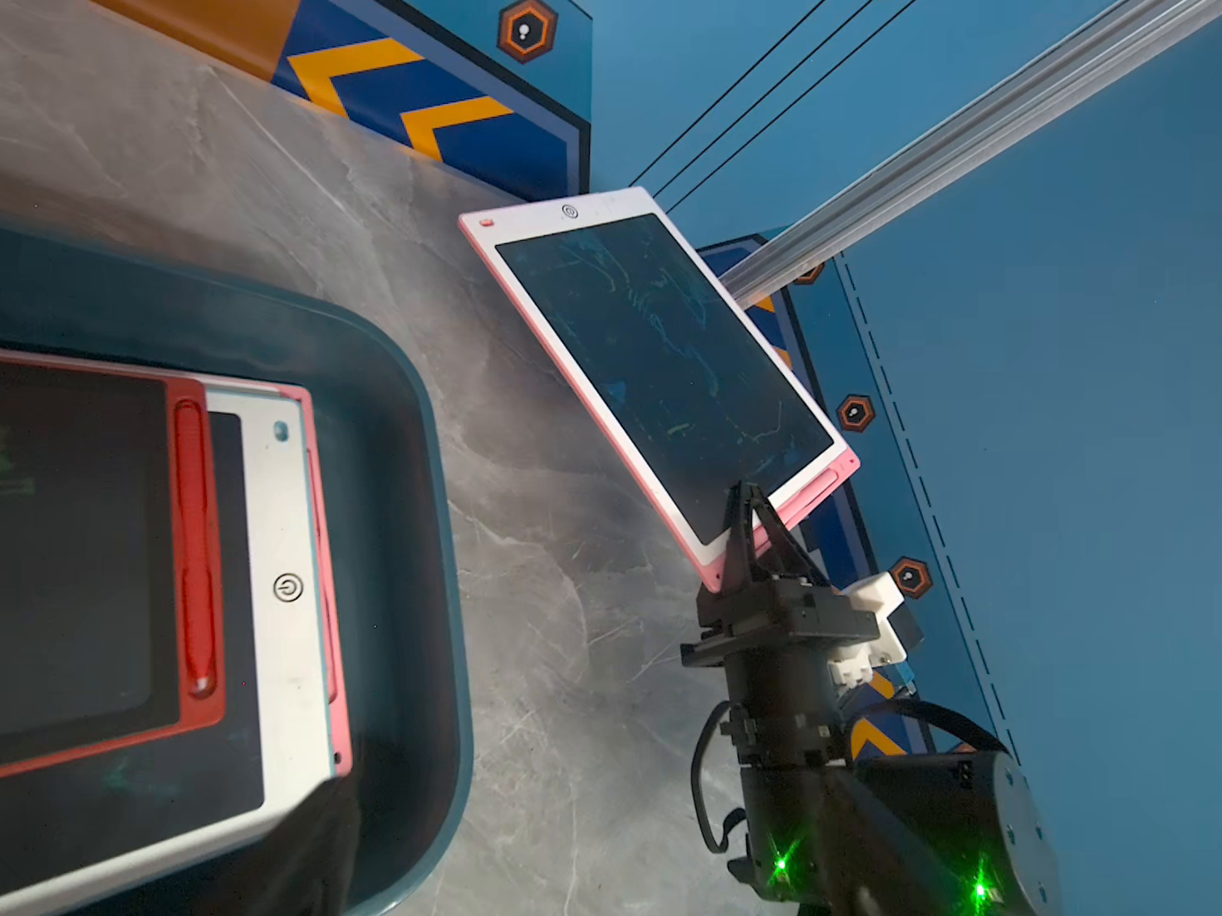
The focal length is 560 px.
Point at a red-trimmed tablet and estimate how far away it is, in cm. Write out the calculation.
Position in the image: (17, 610)
Edge pixels: (17, 354), (17, 771)
Size in the image = 771 - 354 = 417 px
Real size ≈ 14.7 cm
Distance = focal length × real size / size in the image = 560 × 14.7 / 417 = 19.7 cm
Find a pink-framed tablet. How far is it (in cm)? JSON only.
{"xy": [692, 396], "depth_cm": 39.4}
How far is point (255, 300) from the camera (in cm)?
25.4
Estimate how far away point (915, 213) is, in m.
0.65
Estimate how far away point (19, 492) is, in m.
0.21
